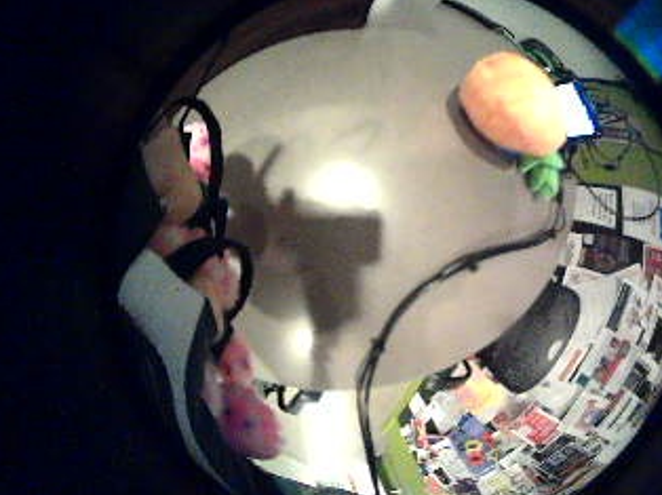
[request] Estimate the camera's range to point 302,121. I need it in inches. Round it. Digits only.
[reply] 4
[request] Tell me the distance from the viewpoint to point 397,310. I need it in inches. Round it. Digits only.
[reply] 5
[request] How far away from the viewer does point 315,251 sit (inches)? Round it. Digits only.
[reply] 5
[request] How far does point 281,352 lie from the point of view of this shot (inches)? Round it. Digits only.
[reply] 6
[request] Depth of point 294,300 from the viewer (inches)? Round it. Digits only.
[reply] 5
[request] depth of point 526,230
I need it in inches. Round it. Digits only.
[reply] 4
